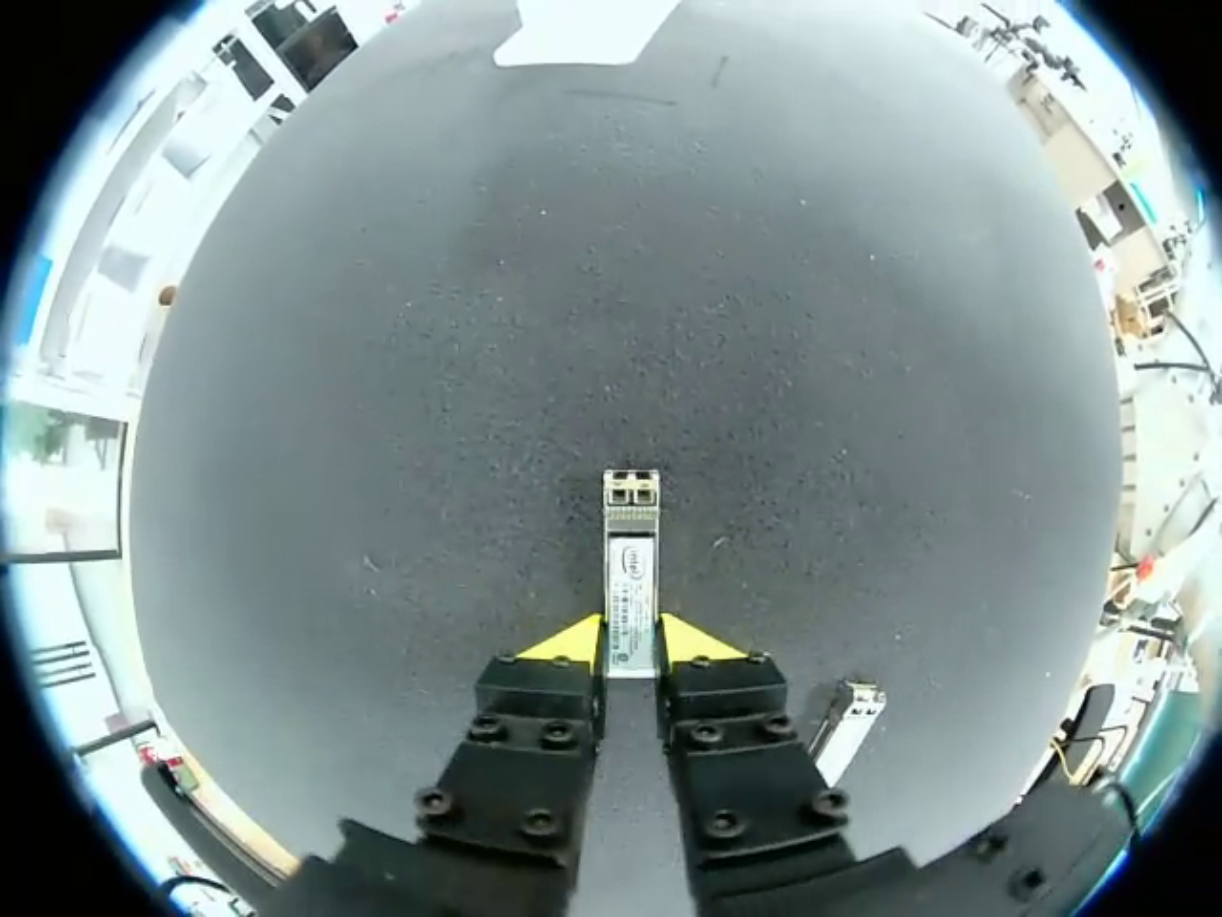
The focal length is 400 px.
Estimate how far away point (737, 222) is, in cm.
11.4
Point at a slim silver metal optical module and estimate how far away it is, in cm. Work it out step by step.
Pixel: (631, 491)
Opposite edges: (606, 574), (657, 574)
Size in pixels = 657 - 606 = 51 px
Actual size ≈ 1.4 cm
Depth = focal length × actual size / size in pixels = 400 × 1.4 / 51 = 11.0 cm
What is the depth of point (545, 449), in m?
0.108
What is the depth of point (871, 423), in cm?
10.8
